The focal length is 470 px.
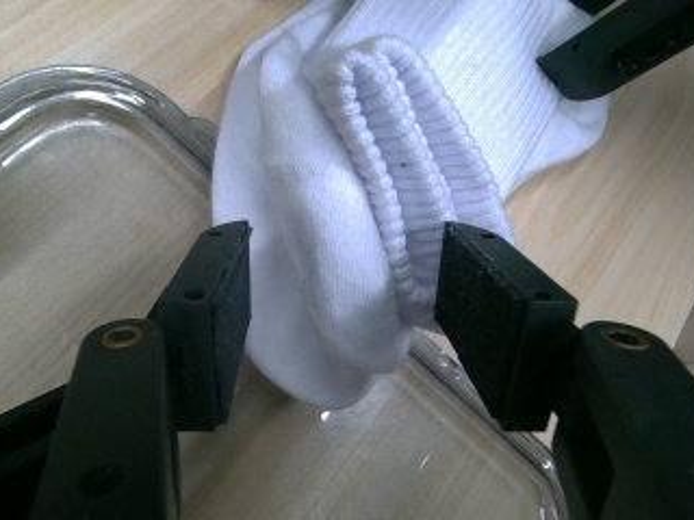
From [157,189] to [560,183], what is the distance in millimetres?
140

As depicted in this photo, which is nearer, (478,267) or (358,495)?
(478,267)

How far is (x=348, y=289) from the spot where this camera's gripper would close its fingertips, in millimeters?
18

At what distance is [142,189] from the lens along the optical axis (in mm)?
120

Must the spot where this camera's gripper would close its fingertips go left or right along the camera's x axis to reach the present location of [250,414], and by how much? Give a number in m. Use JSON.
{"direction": "left", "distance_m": 0.027}

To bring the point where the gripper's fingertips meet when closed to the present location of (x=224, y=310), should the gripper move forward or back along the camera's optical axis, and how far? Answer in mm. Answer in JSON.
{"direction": "back", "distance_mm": 37}

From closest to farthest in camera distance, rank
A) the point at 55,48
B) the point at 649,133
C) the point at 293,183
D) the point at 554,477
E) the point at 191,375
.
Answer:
the point at 191,375 < the point at 293,183 < the point at 55,48 < the point at 554,477 < the point at 649,133

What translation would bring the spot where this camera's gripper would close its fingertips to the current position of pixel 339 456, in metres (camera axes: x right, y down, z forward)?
(-0.004, 0.050, 0.014)

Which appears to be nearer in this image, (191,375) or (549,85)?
(191,375)

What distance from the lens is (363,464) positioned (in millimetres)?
127

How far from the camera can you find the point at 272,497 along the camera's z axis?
0.383ft

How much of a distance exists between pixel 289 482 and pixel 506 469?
6.6 cm

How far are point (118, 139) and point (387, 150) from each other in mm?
73

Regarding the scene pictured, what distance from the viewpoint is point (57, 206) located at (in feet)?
0.364

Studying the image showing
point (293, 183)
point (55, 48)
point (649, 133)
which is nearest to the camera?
point (293, 183)

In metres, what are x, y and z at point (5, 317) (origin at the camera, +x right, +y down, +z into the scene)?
(-0.079, 0.013, 0.102)

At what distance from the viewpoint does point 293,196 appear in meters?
0.096

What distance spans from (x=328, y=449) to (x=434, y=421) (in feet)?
0.108

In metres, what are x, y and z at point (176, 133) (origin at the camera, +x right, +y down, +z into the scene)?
(-0.046, -0.035, 0.125)

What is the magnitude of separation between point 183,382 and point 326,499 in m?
0.070

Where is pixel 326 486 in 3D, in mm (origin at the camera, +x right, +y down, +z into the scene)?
(-6, 59, 123)

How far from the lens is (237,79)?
115mm

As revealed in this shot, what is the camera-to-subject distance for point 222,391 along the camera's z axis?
0.074 metres

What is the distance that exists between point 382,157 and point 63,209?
3.12 inches

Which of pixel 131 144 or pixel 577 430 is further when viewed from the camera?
pixel 131 144

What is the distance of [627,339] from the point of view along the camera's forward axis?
0.234ft

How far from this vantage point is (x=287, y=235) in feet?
0.326
